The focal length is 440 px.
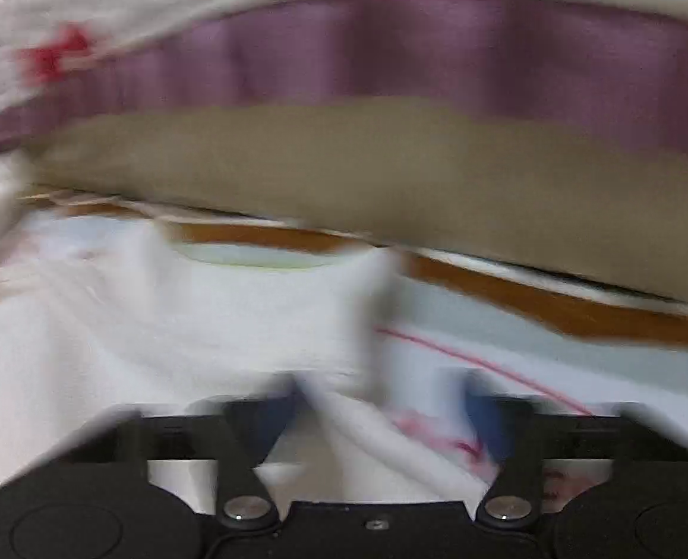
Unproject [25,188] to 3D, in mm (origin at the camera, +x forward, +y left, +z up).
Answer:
(454, 413, 115)

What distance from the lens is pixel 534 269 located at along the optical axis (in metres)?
0.190

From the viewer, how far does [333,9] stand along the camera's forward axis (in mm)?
148

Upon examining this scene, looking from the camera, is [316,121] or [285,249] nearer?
[316,121]

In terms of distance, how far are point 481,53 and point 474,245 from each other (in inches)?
3.80

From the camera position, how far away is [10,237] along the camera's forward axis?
0.447 meters

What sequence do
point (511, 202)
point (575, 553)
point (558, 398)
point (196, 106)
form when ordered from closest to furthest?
1. point (575, 553)
2. point (558, 398)
3. point (511, 202)
4. point (196, 106)

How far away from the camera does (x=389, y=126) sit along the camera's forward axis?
0.182 meters

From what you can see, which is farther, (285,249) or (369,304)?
(285,249)

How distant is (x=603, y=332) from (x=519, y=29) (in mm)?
121

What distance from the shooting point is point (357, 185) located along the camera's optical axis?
0.719 feet

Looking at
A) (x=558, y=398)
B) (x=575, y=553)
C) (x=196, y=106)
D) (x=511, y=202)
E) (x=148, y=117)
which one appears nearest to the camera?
(x=575, y=553)

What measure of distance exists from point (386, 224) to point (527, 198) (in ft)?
0.260

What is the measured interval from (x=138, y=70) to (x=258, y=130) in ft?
0.365

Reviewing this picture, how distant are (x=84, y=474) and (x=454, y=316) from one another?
6.23 inches

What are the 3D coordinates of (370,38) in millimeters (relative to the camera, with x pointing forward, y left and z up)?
(150, -9, 91)

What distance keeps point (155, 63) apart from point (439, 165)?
189 millimetres

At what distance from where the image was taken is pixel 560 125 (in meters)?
0.137

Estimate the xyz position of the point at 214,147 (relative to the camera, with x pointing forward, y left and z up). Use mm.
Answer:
(263, 82, 83)

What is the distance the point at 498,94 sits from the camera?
0.135 m

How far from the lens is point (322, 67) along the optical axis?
0.172 meters

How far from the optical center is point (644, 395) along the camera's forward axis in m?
0.133

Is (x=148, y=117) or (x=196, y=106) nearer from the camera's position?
(x=196, y=106)
